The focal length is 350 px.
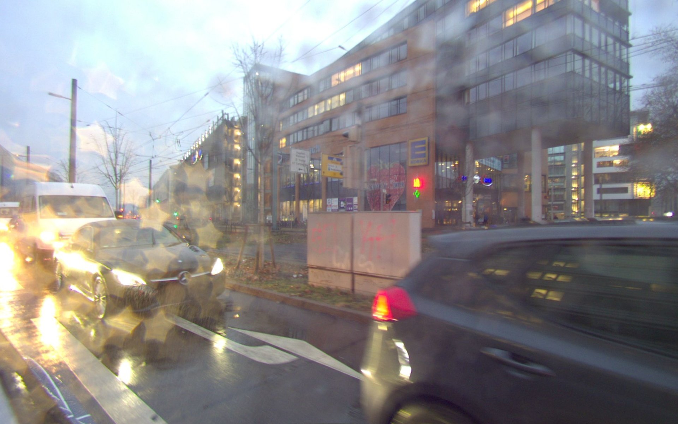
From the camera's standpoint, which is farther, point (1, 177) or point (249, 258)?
point (1, 177)

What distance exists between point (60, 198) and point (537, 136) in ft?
116

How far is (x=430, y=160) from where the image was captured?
39018mm

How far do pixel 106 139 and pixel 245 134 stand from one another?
12191mm

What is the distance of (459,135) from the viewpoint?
39.7 m

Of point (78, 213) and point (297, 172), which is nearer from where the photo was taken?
point (78, 213)

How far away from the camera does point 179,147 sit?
26.5m

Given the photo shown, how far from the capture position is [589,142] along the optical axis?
37.4 m

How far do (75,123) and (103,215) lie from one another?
14743 millimetres

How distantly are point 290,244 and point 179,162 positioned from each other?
36.4 ft

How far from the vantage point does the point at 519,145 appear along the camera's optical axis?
132ft

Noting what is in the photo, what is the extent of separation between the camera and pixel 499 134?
35.1 metres

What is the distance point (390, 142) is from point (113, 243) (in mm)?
38676

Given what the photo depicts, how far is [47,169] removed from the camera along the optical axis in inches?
1295

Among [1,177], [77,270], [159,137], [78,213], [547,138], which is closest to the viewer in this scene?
[77,270]

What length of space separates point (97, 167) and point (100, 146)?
40.0 inches

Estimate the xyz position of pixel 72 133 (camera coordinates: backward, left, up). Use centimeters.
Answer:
(-2158, 1600, 463)

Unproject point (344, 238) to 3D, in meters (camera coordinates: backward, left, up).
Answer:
(-6.43, -0.20, -0.49)

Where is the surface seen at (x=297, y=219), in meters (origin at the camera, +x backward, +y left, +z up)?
(-54.37, 5.67, -1.34)

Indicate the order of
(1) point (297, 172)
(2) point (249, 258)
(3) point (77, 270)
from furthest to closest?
(1) point (297, 172) → (2) point (249, 258) → (3) point (77, 270)

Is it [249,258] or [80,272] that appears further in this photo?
[249,258]

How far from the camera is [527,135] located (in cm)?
3565

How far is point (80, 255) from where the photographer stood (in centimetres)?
557
